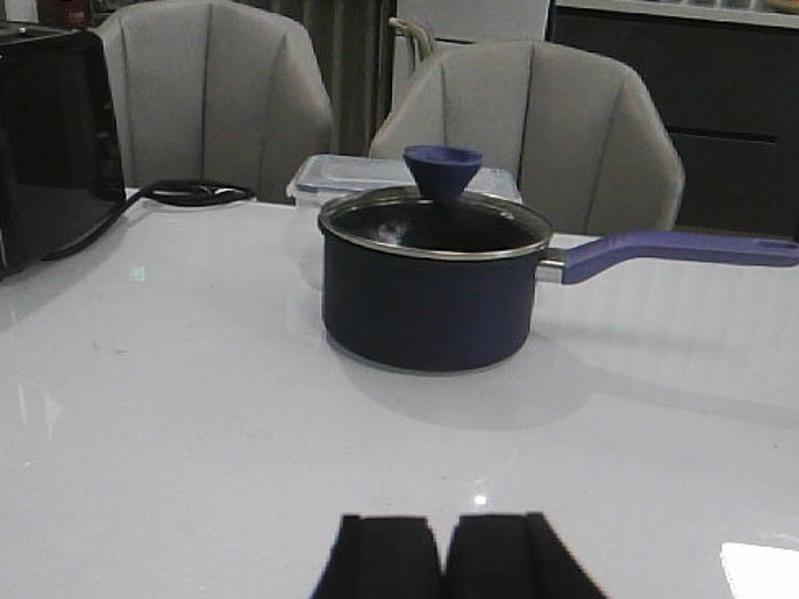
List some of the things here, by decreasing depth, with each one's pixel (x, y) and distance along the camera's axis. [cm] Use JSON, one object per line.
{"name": "beige upholstered chair", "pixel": [583, 138], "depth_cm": 126.7}
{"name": "clear plastic container", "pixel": [322, 178], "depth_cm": 77.5}

